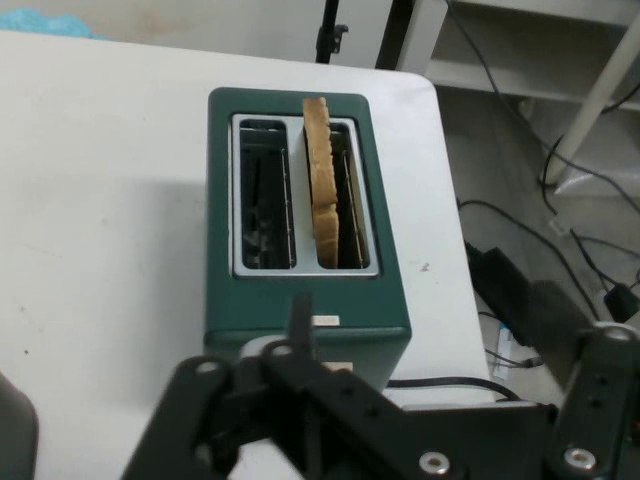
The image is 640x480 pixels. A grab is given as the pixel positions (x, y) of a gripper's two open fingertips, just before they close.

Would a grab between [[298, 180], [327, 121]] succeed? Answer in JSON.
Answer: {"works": false, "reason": "slips"}

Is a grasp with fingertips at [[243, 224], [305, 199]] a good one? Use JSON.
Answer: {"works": false, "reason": "finger_hits_object"}

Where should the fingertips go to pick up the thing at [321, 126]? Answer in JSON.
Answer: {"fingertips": [[288, 168], [341, 166]]}

